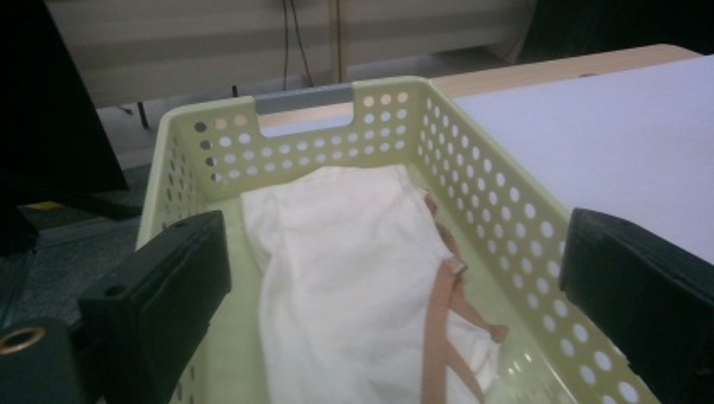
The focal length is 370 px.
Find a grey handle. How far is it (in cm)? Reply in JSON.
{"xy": [303, 98], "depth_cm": 28.6}
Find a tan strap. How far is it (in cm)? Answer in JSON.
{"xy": [438, 324], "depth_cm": 21.2}
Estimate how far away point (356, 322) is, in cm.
21.8
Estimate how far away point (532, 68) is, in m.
0.574
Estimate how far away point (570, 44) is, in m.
1.410
